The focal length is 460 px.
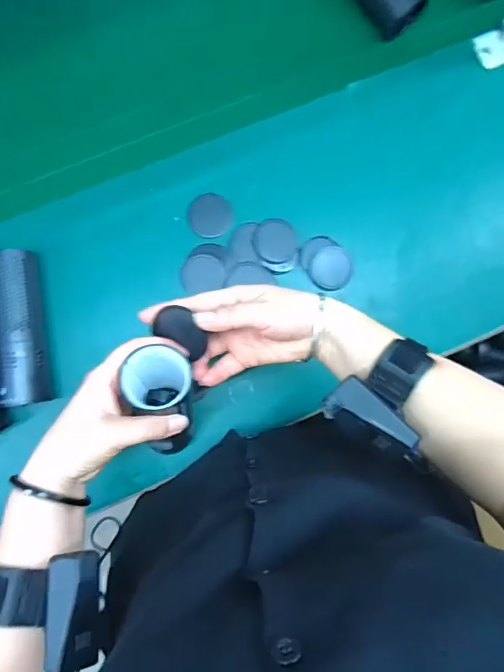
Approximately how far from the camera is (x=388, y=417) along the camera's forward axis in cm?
33.7

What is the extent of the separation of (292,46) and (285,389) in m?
0.465

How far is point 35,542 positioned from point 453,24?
73.2cm

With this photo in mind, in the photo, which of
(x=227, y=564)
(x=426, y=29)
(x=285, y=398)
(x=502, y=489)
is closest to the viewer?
(x=227, y=564)

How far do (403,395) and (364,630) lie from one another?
0.697 ft

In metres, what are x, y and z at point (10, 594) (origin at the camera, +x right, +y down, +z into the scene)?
(-0.159, 0.171, 0.292)

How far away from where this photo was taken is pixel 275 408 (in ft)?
1.780

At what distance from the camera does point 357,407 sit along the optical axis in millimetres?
338

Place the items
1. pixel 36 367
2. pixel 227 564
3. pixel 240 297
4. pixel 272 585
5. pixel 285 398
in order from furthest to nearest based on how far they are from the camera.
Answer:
pixel 285 398 > pixel 36 367 > pixel 240 297 > pixel 227 564 > pixel 272 585

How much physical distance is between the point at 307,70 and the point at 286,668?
68.5 cm

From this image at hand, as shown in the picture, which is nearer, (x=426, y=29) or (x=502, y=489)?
(x=502, y=489)

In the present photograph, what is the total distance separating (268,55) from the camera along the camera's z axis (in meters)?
0.661

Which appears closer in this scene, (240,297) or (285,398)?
(240,297)

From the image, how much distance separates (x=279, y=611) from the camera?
18.2 centimetres

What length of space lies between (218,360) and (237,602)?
22.9 centimetres

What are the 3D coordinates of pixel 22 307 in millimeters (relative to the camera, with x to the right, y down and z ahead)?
(-241, -29, 483)

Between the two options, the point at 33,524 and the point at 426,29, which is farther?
the point at 426,29

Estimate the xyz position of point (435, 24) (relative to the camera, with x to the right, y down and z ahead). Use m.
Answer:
(0.229, -0.387, 0.604)

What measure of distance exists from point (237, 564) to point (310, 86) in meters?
0.625

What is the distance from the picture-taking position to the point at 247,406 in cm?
54.1

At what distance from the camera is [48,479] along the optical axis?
32.5cm

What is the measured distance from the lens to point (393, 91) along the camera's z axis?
23.93 inches

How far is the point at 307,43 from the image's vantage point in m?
0.636
